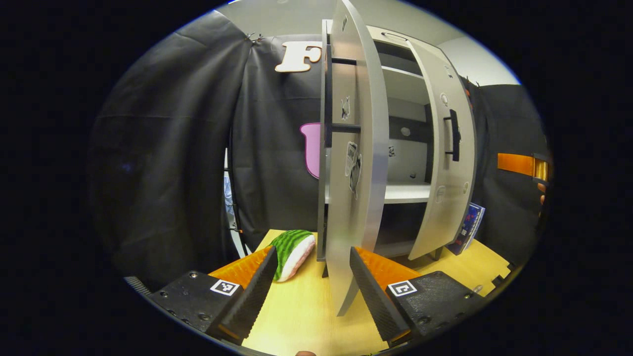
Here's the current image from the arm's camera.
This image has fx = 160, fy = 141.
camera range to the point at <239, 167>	612 mm
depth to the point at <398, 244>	401 mm
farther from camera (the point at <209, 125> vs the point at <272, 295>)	The point at <209, 125>
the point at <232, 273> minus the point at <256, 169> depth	-567 mm
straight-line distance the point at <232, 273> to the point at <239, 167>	611 mm
